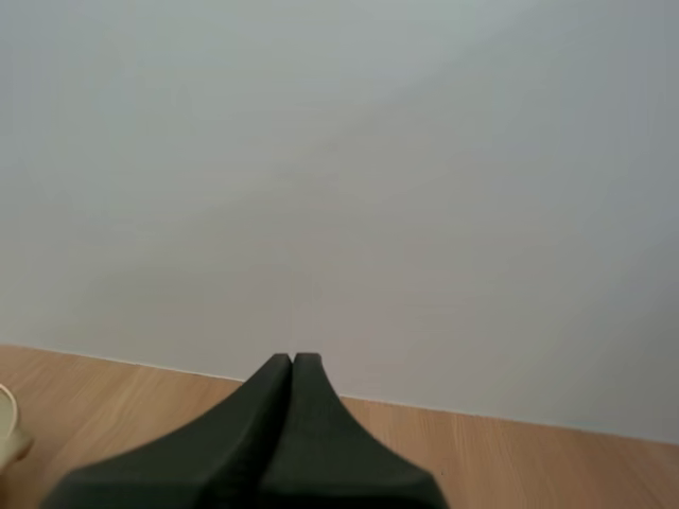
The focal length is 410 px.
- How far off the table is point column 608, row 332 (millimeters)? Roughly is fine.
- 122mm.
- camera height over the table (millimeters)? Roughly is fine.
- 313mm.
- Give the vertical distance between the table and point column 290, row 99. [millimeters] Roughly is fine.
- 299mm.
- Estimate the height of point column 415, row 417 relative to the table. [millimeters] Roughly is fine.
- 0mm.
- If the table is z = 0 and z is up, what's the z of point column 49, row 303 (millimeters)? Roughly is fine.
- 63mm.
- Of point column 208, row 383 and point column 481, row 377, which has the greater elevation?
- Point column 481, row 377.
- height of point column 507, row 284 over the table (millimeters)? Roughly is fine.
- 158mm.
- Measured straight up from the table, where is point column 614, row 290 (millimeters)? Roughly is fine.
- 166mm.
